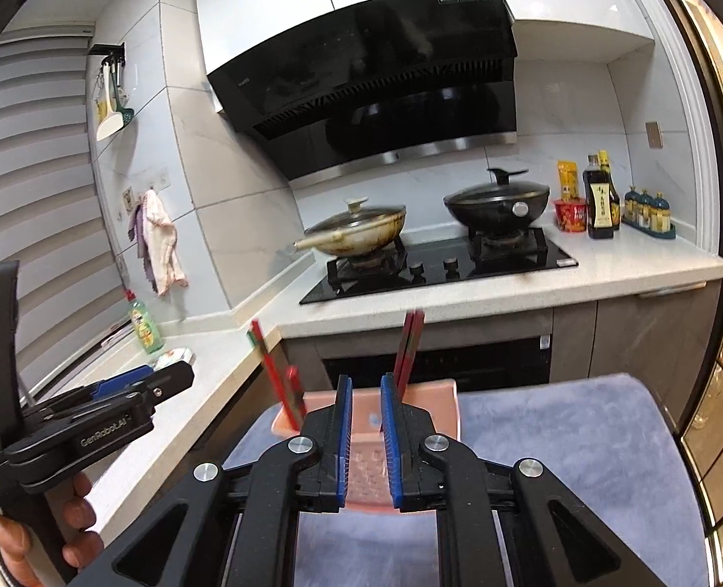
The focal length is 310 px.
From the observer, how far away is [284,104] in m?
0.787

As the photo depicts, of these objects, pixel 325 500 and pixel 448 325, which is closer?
pixel 325 500

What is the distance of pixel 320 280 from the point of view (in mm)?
1040

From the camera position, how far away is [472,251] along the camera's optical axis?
0.860 meters

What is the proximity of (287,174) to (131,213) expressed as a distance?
0.611 metres

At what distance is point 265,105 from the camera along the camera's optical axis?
78.8cm

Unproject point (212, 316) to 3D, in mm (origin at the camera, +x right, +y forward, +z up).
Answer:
(-436, 825, -63)

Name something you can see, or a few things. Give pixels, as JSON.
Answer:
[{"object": "holder", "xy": [412, 398]}]

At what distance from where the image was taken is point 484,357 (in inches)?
26.58

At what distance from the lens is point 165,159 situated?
670 mm

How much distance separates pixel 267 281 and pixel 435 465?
3.232 feet

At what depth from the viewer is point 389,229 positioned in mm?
841

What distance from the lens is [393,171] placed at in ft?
3.624

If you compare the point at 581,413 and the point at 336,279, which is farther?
the point at 336,279

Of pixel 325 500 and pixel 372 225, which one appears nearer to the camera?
pixel 325 500

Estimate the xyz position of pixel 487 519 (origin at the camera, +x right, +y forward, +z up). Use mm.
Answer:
(26, 47, -46)

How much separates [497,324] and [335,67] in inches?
31.51

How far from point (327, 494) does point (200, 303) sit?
90.5 cm
